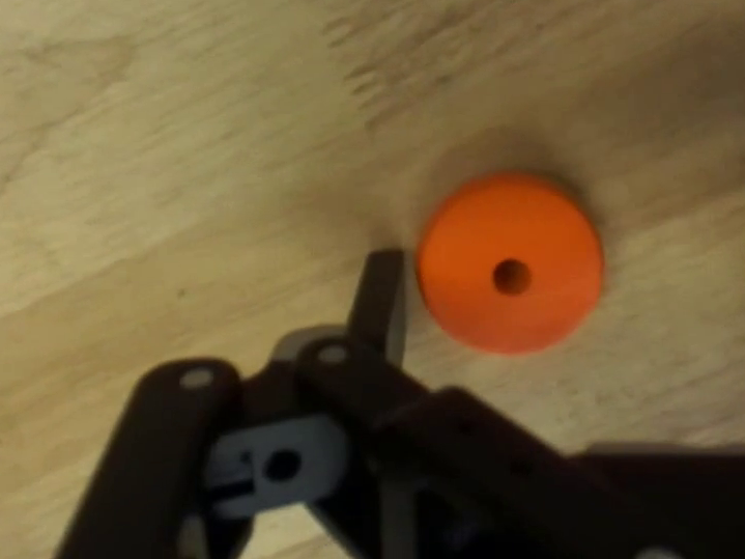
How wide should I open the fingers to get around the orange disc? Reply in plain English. The estimated width of the orange disc is 3.5 cm.
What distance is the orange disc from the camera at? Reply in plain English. The estimated depth of the orange disc from the camera is 15.0 cm.
